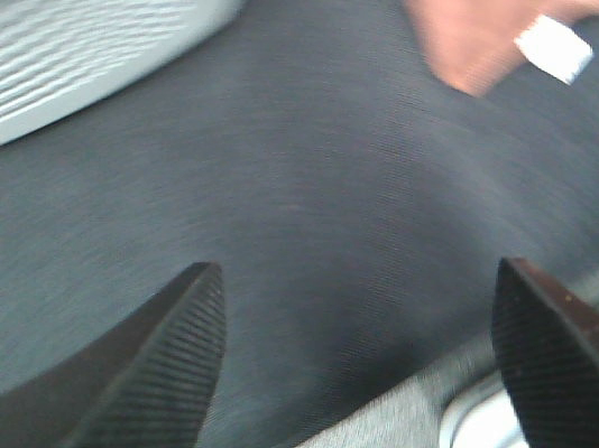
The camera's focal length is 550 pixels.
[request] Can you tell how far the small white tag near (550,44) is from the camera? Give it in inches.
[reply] The depth is 13.5 in.
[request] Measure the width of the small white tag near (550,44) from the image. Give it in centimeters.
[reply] Maybe 4.1 cm.
